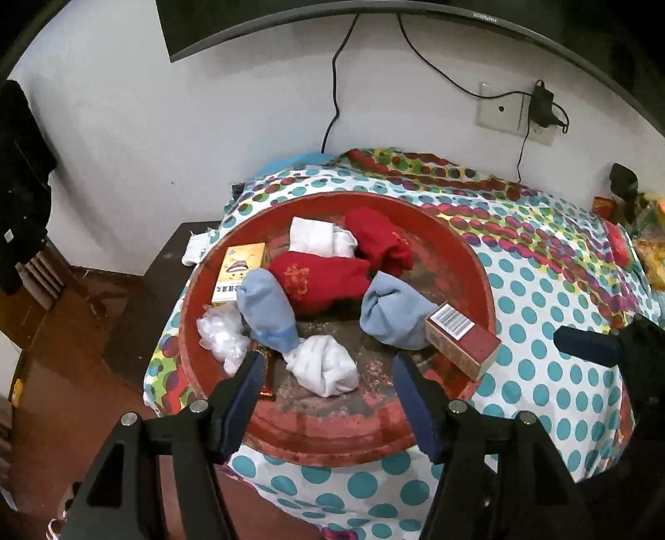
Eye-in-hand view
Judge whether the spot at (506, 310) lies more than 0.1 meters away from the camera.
yep
